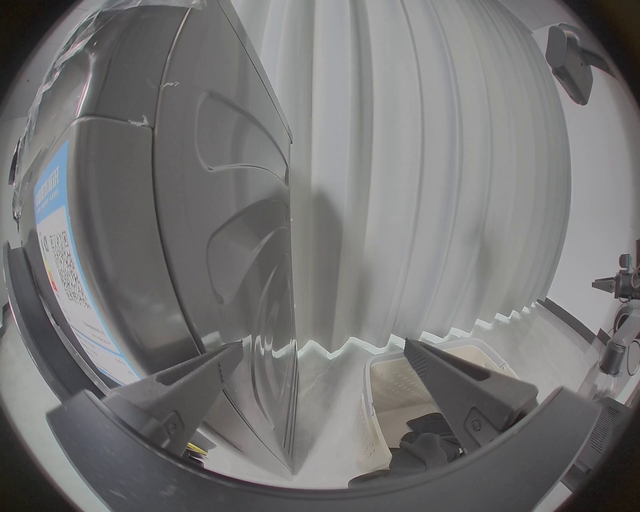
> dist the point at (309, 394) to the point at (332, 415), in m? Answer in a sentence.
The point at (332, 415) lies at a distance from the point at (309, 394) of about 0.119 m.
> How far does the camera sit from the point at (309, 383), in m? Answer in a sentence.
The depth of the point at (309, 383) is 0.599 m.
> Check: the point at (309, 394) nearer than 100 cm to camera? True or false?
true
